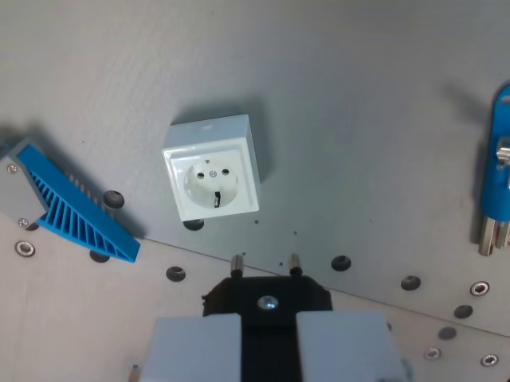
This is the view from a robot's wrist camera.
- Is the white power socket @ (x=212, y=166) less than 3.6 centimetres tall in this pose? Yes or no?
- no
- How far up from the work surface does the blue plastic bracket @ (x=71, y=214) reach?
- roughly 3.4 centimetres
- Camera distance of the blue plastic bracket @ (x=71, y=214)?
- roughly 38.5 centimetres
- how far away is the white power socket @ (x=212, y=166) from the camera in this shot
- roughly 35.7 centimetres
